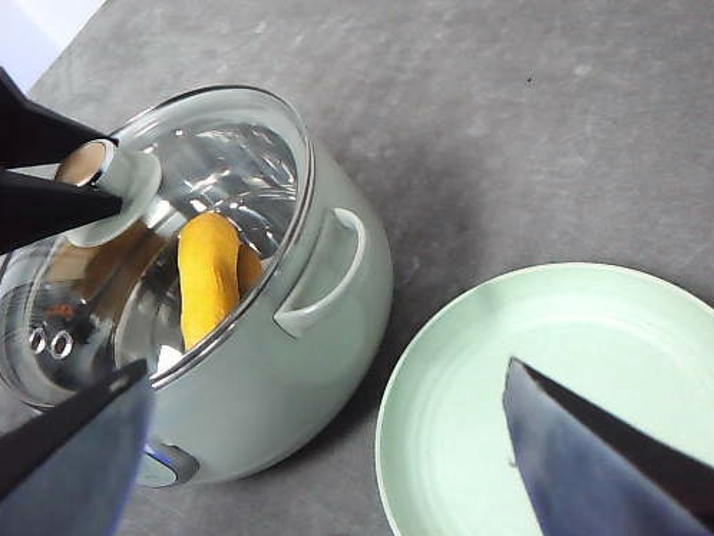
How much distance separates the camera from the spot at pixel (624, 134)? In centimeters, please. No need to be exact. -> 45
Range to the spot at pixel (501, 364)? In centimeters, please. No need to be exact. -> 39
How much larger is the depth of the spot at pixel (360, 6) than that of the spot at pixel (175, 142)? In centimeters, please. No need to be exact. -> 22
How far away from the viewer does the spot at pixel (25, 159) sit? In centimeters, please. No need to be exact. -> 42
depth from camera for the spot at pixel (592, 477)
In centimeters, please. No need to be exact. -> 10
